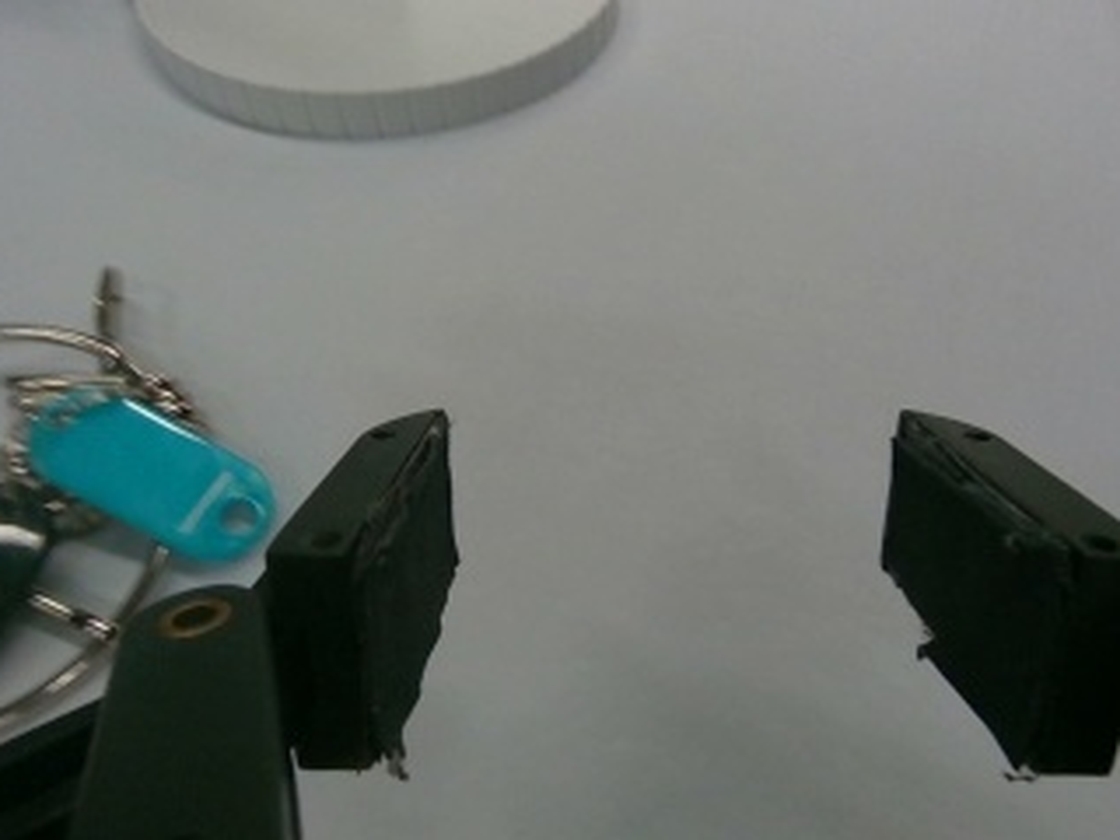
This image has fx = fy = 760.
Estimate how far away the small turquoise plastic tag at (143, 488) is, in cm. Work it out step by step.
Real span ≈ 2.2 cm
Edges: (124, 524), (177, 426)
Apparent span = √((177 - 124)² + (524 - 426)²) = 111 px
Distance = focal length × real span / apparent span = 760 × 2.2 / 111 = 15.1 cm
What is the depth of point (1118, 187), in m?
0.234
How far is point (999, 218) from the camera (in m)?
0.224
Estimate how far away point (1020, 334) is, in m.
0.199
